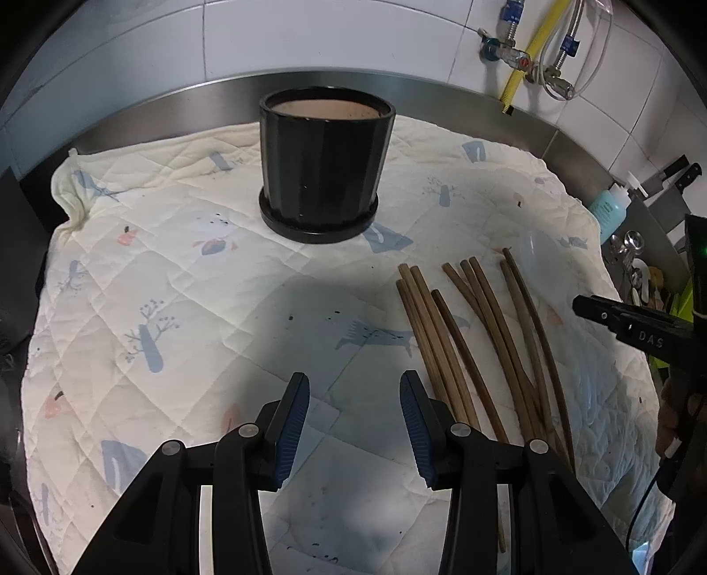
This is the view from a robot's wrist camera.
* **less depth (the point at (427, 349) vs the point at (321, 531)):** The point at (321, 531)
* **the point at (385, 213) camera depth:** 0.258 meters
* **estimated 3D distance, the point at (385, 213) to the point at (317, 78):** 0.187 meters
